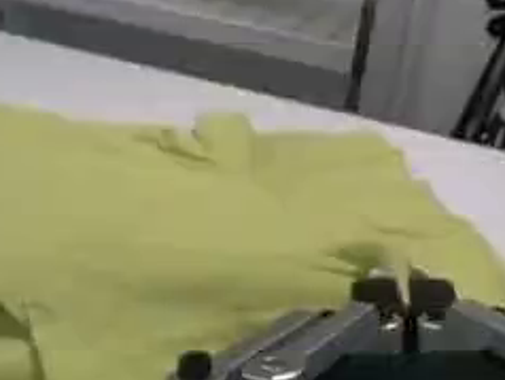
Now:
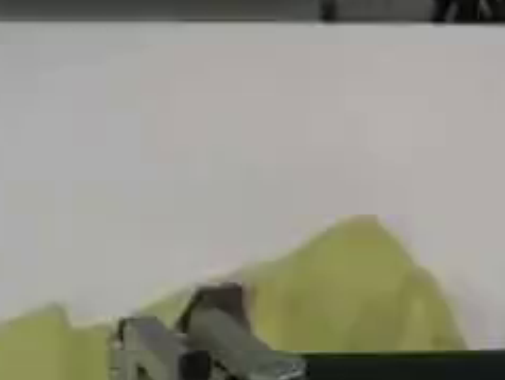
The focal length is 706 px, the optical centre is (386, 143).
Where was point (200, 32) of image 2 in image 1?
[257, 99]
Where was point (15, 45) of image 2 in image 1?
[131, 77]
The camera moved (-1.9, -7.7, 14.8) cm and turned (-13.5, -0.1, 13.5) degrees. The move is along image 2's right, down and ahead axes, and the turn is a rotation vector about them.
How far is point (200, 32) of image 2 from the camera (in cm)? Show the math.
Match in image 1: (257, 99)
Lens distortion: small
With the camera's turn undone = (257, 99) rotated by (13.5, 0.1, -13.5) degrees = (226, -39)
Disparity in y = -39 − 32 = -71 px
Pixels from centre = -39 − 143 = -182 px
Depth = (focal length × move down − pixels from centre × move ahead) / disparity = (706 × (-7.7) − (-182) × 14.8) / (-71) = (-5436.2 − (-2693.6)) / (-71) = -2742.6 / (-71) = 38.6 cm
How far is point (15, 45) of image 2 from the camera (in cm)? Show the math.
Match in image 1: (131, 77)
Lens distortion: small
With the camera's turn undone = (131, 77) rotated by (13.5, 0.1, -13.5) degrees = (93, -31)
Disparity in x = 93 − 15 = 78 px
Pixels from centre = 93 − 386 = -293 px
Depth = (focal length × move right − pixels from centre × move ahead) / disparity = (706 × (-1.9) − (-293) × 14.8) / 78 = (-1341.4 − (-4336.4)) / 78 = 2995 / 78 = 38.4 cm
